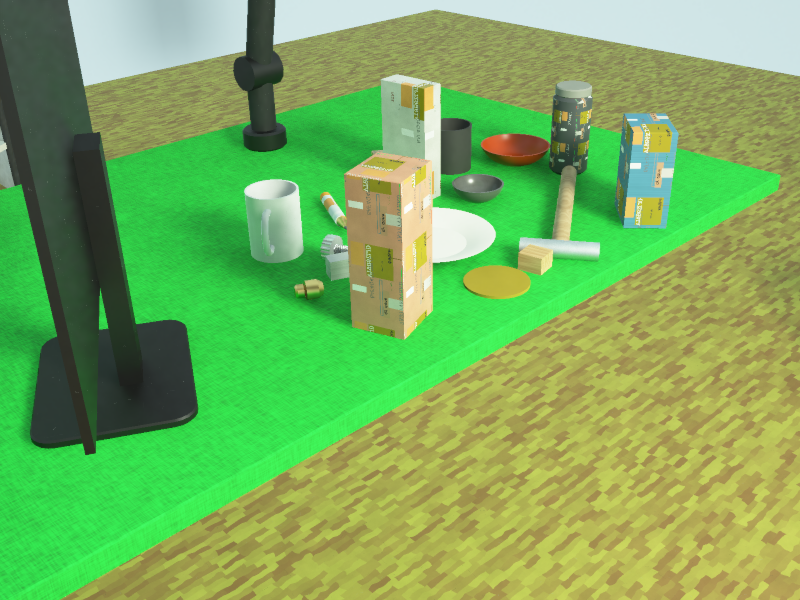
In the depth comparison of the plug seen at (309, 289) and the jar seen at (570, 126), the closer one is the plug.
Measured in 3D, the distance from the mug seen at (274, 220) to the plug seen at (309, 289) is 0.5 ft.
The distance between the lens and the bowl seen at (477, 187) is 4.9 ft.
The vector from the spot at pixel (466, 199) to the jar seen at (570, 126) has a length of 0.7 ft.
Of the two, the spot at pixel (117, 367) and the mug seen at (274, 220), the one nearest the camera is the spot at pixel (117, 367).
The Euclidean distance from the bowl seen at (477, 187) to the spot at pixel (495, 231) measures 0.5 ft.
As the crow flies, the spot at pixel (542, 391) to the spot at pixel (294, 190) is 4.9 ft.
